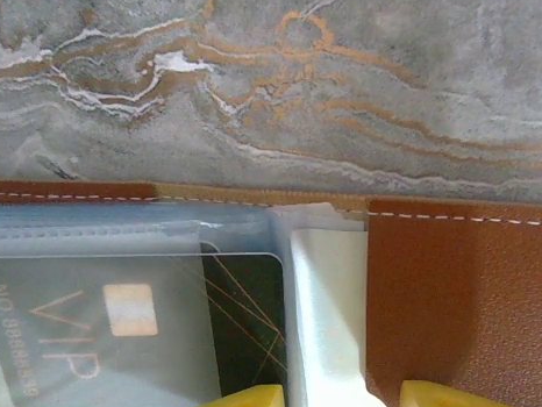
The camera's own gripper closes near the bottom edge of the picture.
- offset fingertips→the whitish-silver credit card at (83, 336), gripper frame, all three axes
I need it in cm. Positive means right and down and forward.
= [-5.1, -1.6, 0.2]
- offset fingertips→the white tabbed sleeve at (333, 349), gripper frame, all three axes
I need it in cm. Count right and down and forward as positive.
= [-0.2, -1.4, 0.1]
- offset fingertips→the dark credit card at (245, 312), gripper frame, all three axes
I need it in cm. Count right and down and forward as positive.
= [-1.9, -2.2, 0.1]
